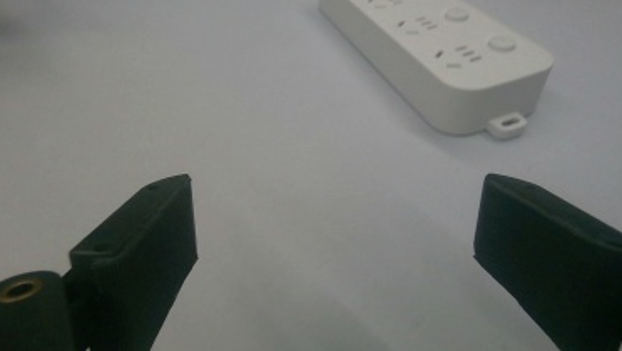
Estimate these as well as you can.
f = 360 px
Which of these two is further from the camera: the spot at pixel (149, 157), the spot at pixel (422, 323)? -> The spot at pixel (149, 157).
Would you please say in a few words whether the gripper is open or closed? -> It is open.
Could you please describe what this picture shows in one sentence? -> Two dark gripper fingers are spread apart over a plain pale surface, with a white power strip lying at the upper right.
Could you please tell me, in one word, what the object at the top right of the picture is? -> Powerstrip
